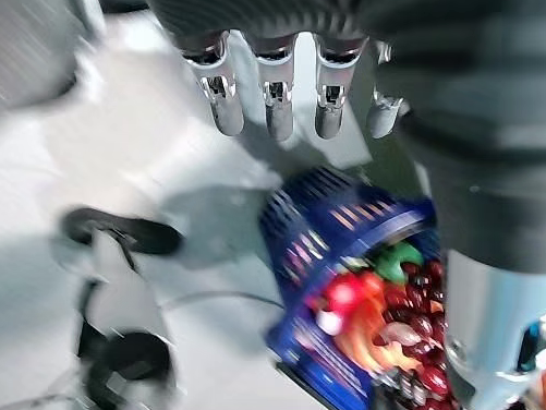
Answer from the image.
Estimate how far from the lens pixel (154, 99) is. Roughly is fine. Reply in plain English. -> Pixel (154, 99) sits about 62 cm away.
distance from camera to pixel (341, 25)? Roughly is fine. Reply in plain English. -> That's 7 cm.
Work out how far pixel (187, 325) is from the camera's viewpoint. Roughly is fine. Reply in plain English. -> Depth: 84 cm.
